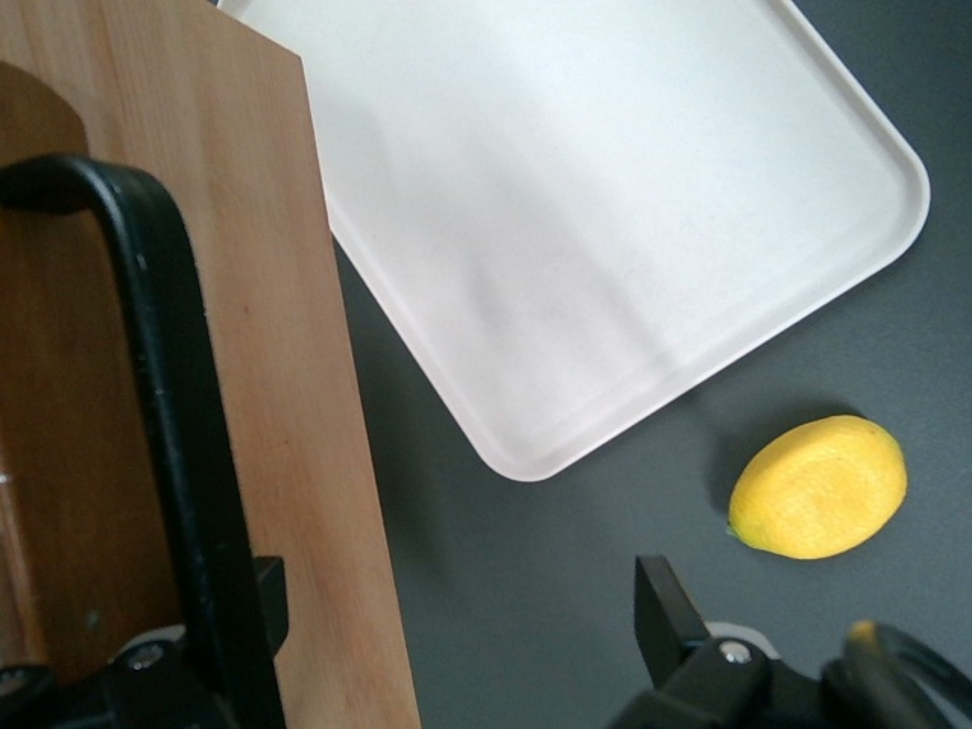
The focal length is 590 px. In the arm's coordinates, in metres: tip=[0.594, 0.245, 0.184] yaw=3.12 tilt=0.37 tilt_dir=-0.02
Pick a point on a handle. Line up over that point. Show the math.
Handle: pixel (167, 381)
Where the gripper would land: (603, 412)
Gap right in the image ≈ -0.023 m
Gap up in the image ≈ 0.059 m
Image right, in the arm's axes = (cos(yaw), sin(yaw)) = (cos(3.12), sin(3.12)) = (-1.000, 0.022)
Image up, in the arm's axes = (-sin(yaw), cos(yaw)) = (-0.022, -1.000)
Move = gap right × image right + gap up × image up = -0.023 × (-1.000, 0.022) + 0.059 × (-0.022, -1.000) = (0.022, -0.060) m
Goal = tip + move = (0.594, 0.245) + (0.022, -0.060) = (0.616, 0.185) m
Distance to move = √(0.022² + (-0.060)²) = 0.064 m
Lined up before the move (within 0.02 m)? 0.064 ≥ 0.02, so no
